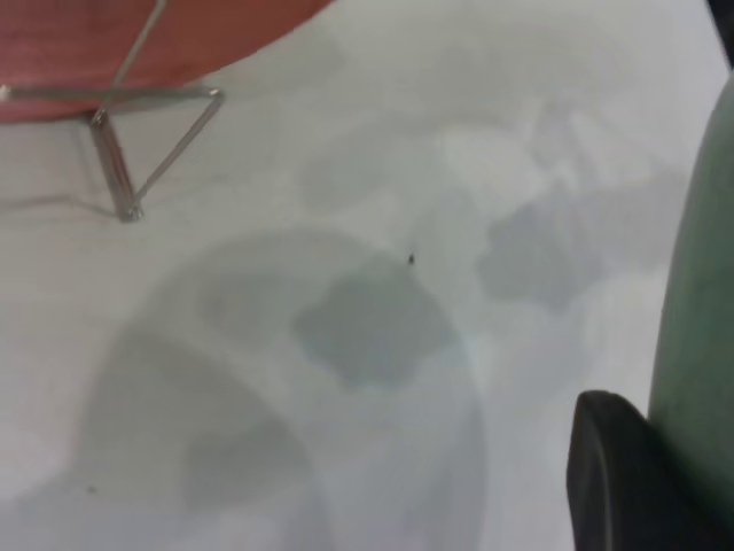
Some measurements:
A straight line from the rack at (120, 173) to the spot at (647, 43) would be 18 in long.
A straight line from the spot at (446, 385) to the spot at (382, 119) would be 5 in long.
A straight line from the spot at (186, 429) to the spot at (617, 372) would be 11 in long.
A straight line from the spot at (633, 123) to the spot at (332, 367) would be 13 in long.
